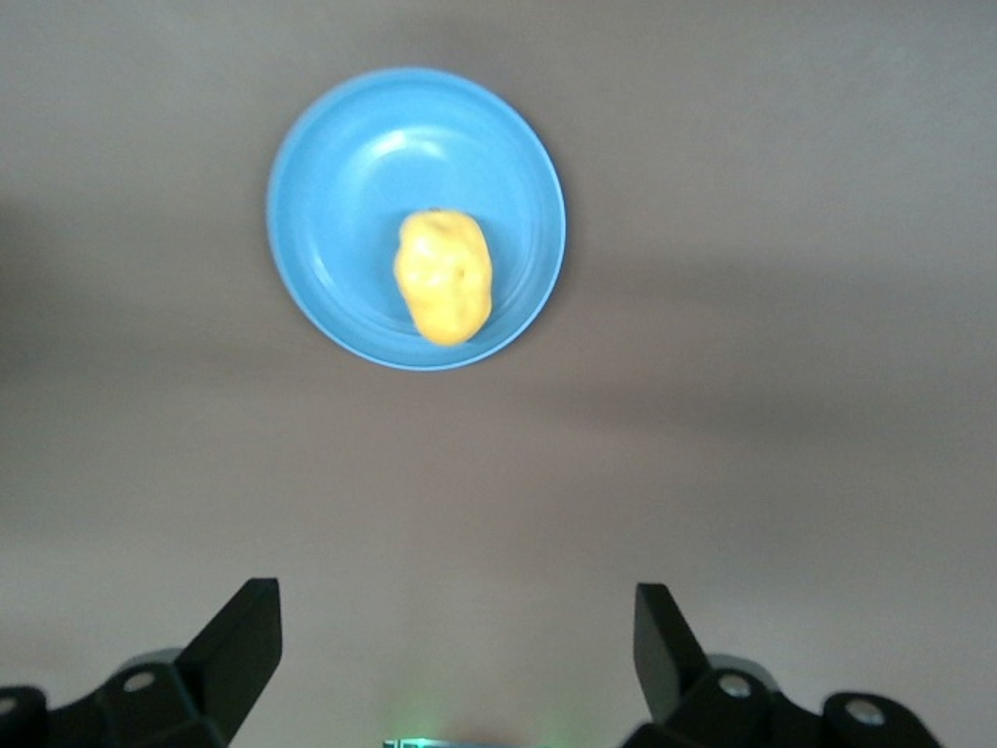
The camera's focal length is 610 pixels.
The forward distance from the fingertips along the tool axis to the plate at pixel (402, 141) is 261 mm.
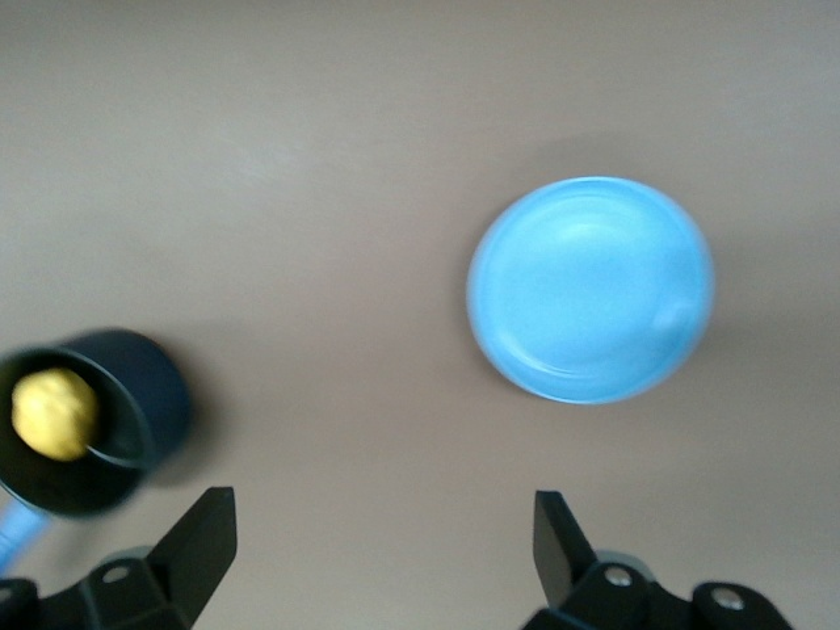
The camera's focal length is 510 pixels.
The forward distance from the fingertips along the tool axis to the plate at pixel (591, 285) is 296 mm.
